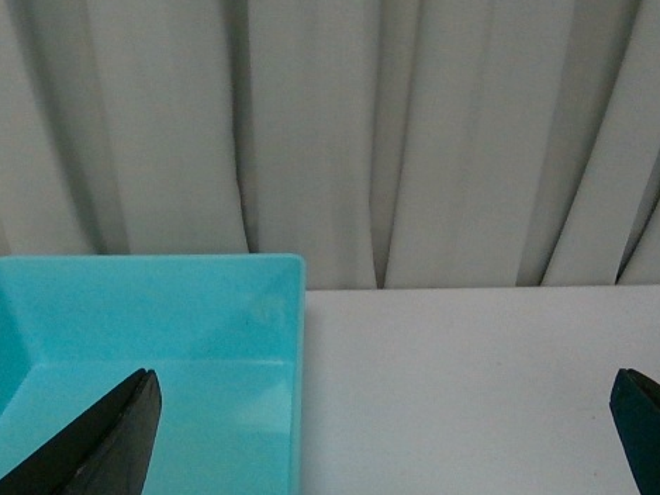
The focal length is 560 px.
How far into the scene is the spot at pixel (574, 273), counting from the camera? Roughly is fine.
I'd estimate 58 cm.
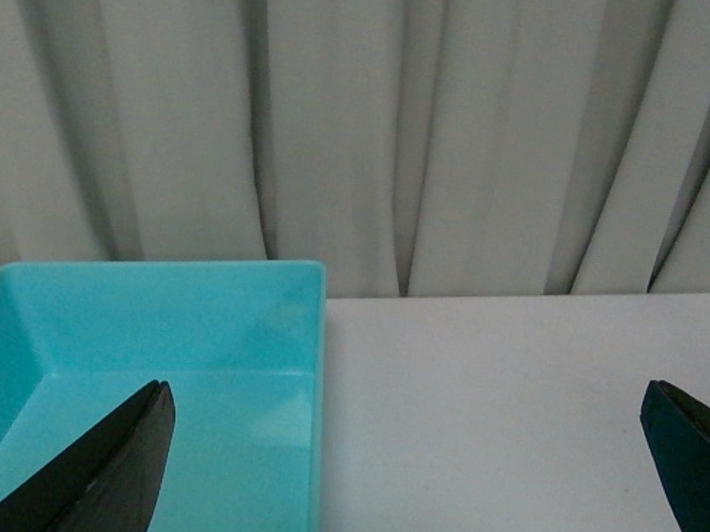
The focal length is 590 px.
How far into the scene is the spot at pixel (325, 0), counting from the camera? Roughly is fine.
I'd estimate 41 cm.
